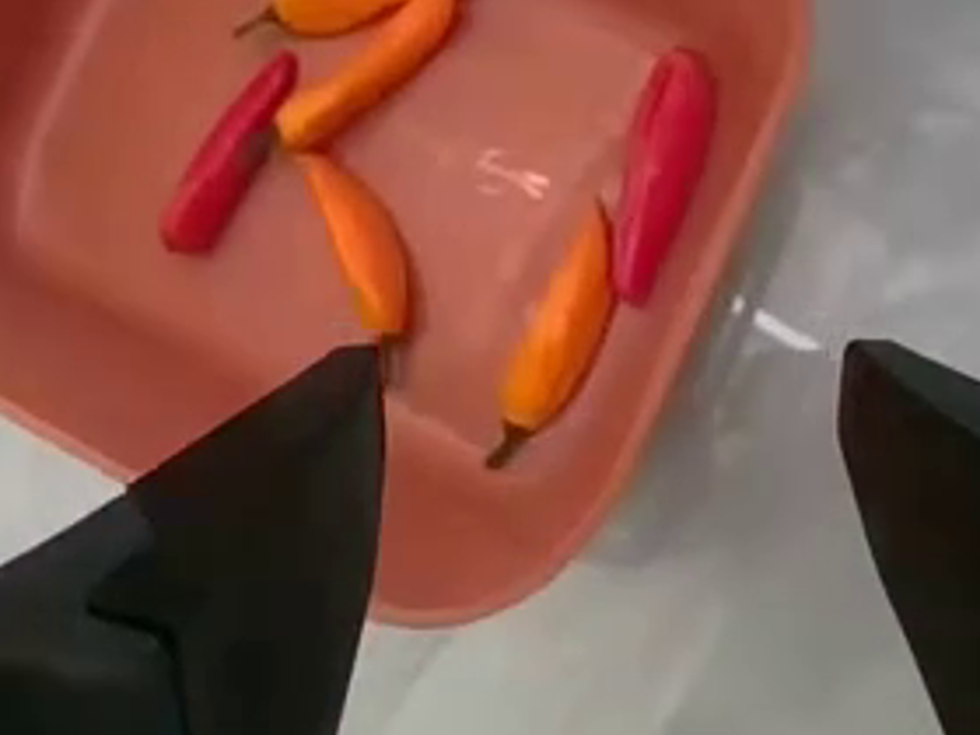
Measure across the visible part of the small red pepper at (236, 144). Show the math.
Actual span ≈ 5.6 cm
Edges: (174, 251), (289, 55)
Apparent span = √((289 − 174)² + (251 − 55)²) = 227 px
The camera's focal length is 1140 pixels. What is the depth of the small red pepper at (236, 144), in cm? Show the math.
Distance from the camera = focal length × actual span ÷ apparent span = 1140 × 5.6 ÷ 227 = 28.1 cm
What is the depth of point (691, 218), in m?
0.25
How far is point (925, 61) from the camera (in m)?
0.26
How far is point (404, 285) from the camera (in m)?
0.27
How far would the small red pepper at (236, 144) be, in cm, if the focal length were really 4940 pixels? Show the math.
Distance from the camera = focal length × actual span ÷ apparent span = 4940 × 5.6 ÷ 227 = 121.9 cm
